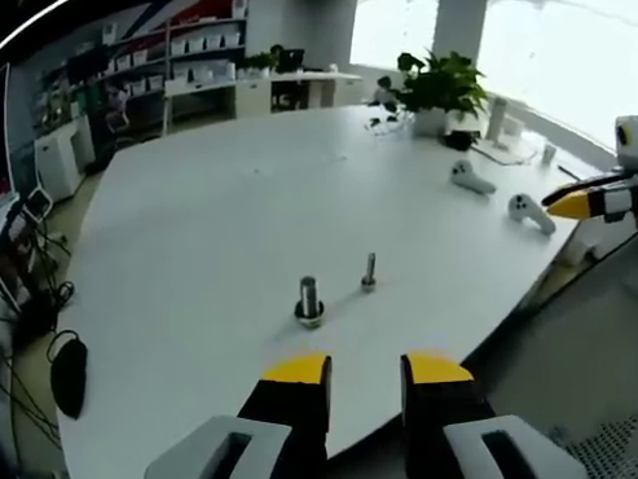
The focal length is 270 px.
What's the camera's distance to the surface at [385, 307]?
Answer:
Approximately 34.5 centimeters
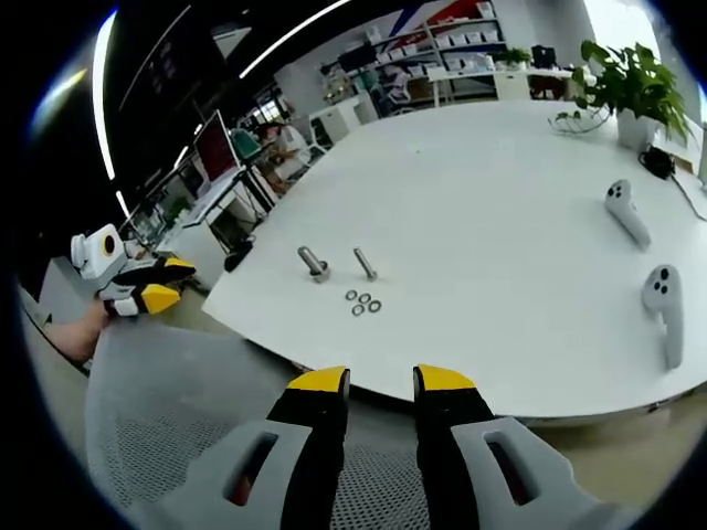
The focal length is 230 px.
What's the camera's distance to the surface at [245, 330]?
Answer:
Approximately 38.9 centimeters
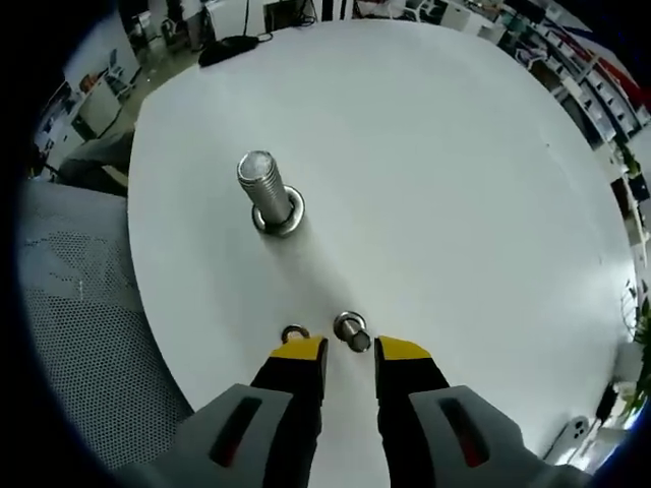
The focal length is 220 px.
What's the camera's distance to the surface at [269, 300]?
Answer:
Approximately 13.7 centimeters
